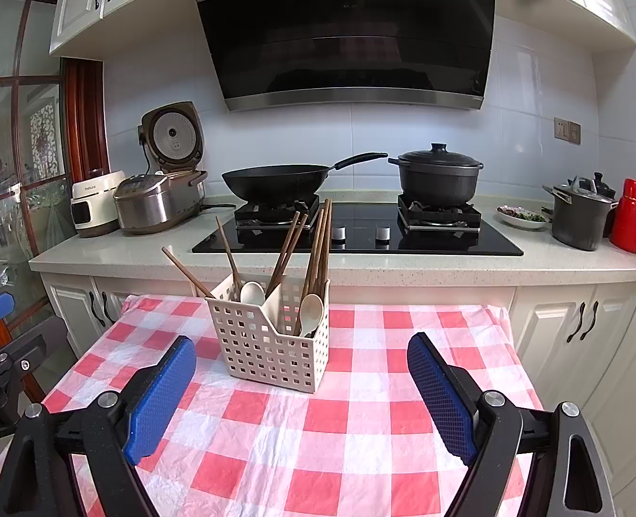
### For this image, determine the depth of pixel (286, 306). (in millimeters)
428 mm

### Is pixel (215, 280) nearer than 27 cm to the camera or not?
no

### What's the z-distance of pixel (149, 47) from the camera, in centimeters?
89.2 cm

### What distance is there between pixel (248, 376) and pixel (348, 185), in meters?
0.841 m

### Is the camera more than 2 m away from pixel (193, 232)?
no

